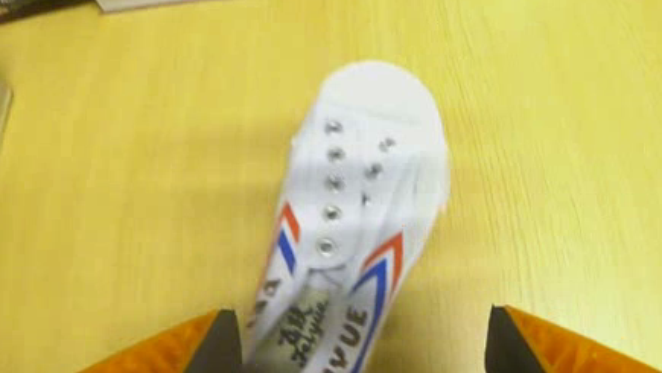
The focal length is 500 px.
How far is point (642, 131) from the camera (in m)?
0.303
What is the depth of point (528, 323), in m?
0.126
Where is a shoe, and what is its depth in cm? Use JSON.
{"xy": [344, 253], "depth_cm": 23.4}
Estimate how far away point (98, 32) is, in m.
0.400
